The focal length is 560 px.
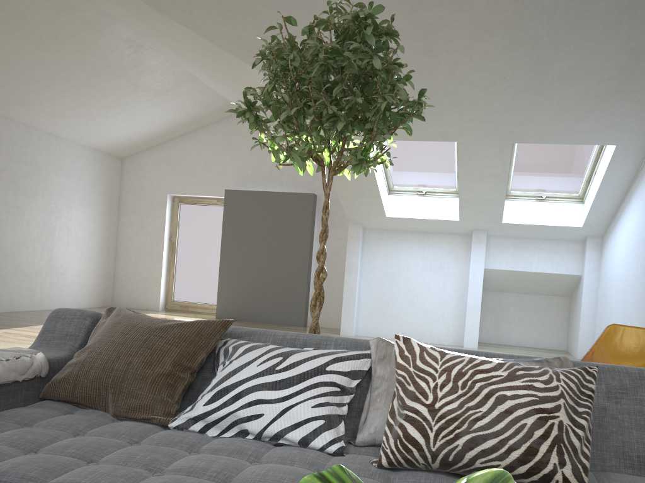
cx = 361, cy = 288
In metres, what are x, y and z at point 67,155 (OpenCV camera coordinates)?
(-4.77, -2.16, 9.07)

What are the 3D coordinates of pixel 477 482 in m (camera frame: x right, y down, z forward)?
(0.05, 0.09, 0.25)

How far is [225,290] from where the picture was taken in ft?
31.7

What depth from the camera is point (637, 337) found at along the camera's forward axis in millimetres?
3614

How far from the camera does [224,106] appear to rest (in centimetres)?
954

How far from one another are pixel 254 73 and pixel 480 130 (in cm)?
246

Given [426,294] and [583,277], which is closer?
[583,277]

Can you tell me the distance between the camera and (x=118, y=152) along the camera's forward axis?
10110 millimetres

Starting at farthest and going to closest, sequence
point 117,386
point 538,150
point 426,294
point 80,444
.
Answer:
1. point 426,294
2. point 538,150
3. point 117,386
4. point 80,444

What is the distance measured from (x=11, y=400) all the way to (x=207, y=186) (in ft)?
28.7

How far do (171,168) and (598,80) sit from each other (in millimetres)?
7635

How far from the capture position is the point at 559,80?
16.8ft

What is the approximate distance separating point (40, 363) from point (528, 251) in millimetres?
7180

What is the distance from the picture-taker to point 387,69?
2.42m

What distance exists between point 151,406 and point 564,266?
23.8 ft

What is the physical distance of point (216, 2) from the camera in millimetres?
4869

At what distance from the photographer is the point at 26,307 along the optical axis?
8.50m

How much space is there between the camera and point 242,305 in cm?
959

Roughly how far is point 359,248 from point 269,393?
6894 millimetres

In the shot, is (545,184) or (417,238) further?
(417,238)

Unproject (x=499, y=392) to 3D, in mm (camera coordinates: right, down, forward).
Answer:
(350, 264, 1413)

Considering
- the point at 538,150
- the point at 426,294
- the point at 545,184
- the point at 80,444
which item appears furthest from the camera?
the point at 426,294

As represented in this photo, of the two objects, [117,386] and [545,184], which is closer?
[117,386]
